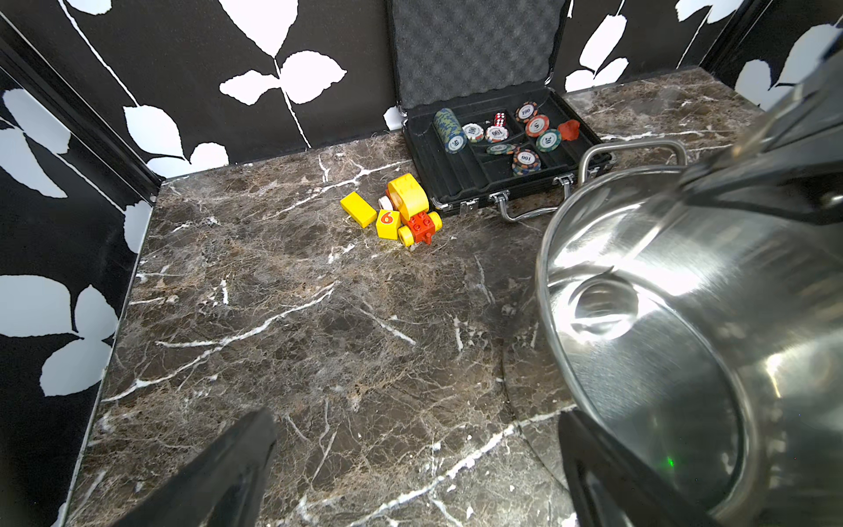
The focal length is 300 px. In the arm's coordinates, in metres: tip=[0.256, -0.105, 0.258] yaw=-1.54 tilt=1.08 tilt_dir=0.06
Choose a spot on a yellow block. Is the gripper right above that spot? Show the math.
Yellow block: pixel (352, 203)
Spot straight below the gripper: (425, 458)
Gap right in the image ≈ -0.106 m
Gap up in the image ≈ 0.311 m
Image right, in the arm's axes = (cos(yaw), sin(yaw)) = (cos(-1.54), sin(-1.54)) = (0.031, -1.000)
Image up, in the arm's axes = (-sin(yaw), cos(yaw)) = (1.000, 0.031)
Move = gap right × image right + gap up × image up = -0.106 × (0.031, -1.000) + 0.311 × (1.000, 0.031) = (0.308, 0.116) m
Target = tip + move = (0.256, -0.105) + (0.308, 0.116) = (0.564, 0.011) m
Length of the move = √(0.308² + 0.116²) = 0.329 m
Lined up (within 0.02 m)? 0.329 ≥ 0.02, so no
